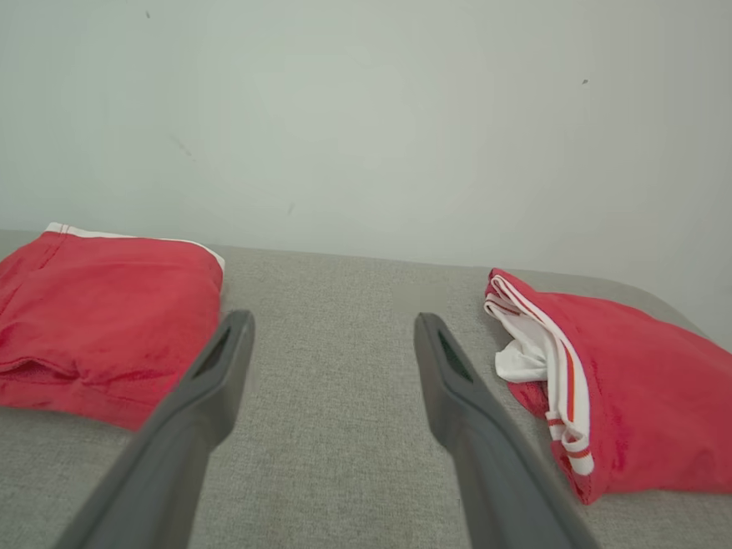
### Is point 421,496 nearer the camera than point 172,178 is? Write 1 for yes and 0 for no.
1

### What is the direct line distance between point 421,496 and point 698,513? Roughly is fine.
15 cm

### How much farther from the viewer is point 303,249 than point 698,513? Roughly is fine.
42 cm

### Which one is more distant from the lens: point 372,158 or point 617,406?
Point 372,158

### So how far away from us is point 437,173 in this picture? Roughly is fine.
58 cm

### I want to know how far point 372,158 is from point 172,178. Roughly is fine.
30 cm

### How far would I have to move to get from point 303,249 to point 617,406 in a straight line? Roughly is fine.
48 cm

